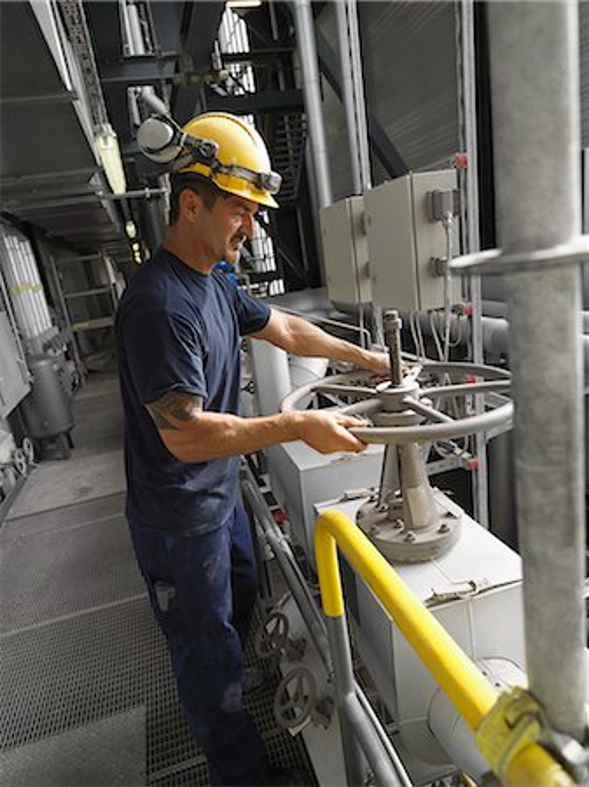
Width-wise, the yellow pipe at (401, 612) comes in at 0.05 metres.
In terms of distance to the camera, between the yellow hard hat at (233, 158) and the yellow pipe at (401, 612) the larger belongs to the yellow hard hat.
Measured across, the gray control panel box at (408, 242) comes to 0.28 metres.
Based on the photo, the length of the gray control panel box at (408, 242) is estimated at 0.43 metres.
